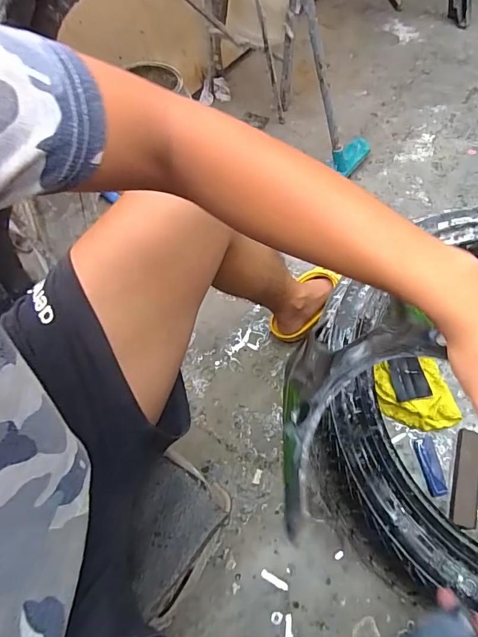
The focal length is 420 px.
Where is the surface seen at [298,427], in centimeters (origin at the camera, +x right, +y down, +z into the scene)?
(5.6, 8.5, 33.6)

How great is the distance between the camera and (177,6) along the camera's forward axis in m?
1.007

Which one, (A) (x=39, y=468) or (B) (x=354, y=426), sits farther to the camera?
(B) (x=354, y=426)

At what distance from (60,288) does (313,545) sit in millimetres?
564

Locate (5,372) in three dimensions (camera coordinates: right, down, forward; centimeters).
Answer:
(-12.6, 2.8, 27.8)

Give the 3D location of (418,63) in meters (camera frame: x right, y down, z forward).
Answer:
(0.621, -0.867, 1.244)

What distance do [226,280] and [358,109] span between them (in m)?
0.940

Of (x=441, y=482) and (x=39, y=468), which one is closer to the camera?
(x=39, y=468)

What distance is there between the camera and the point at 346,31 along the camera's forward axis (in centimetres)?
140.0

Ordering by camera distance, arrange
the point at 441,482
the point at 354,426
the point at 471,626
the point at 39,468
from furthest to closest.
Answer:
the point at 441,482 → the point at 354,426 → the point at 39,468 → the point at 471,626

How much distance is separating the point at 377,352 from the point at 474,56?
5.066 ft

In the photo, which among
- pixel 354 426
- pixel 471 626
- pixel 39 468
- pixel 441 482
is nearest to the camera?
pixel 471 626

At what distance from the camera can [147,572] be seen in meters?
0.523

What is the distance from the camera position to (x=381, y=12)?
1.450 m

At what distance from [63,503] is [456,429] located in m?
0.675

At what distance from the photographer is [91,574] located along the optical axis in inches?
16.87

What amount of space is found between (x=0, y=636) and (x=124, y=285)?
0.282 m

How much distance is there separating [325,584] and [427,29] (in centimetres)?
174.2

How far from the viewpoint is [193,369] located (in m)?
0.863

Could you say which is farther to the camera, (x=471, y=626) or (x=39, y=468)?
(x=39, y=468)

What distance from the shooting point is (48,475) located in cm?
33.7

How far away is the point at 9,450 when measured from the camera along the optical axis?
0.304 metres

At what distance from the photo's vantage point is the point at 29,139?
222 mm
